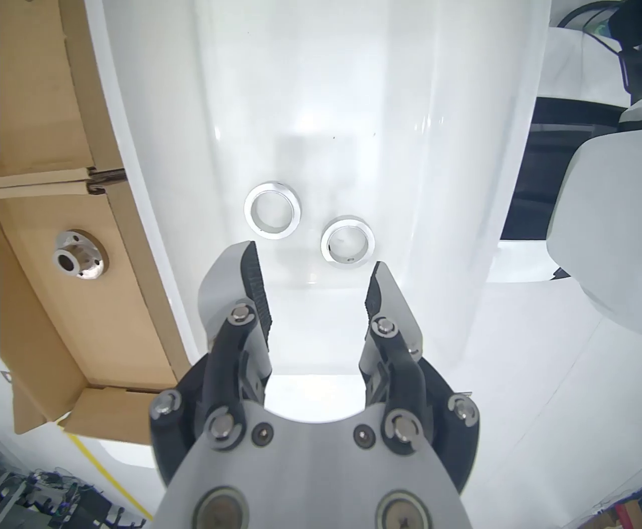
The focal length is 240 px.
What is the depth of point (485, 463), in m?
1.698
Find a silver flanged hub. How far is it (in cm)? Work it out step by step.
Location: (79, 255)
Opposite edges: (77, 277), (85, 231)
Size in pixels = √((85 − 77)² + (277 − 231)²) = 47 px
True size ≈ 4.7 cm
Distance from the camera = focal length × true size / size in pixels = 240 × 4.7 / 47 = 24.0 cm
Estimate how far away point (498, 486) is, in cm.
190.8
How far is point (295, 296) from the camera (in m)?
0.259
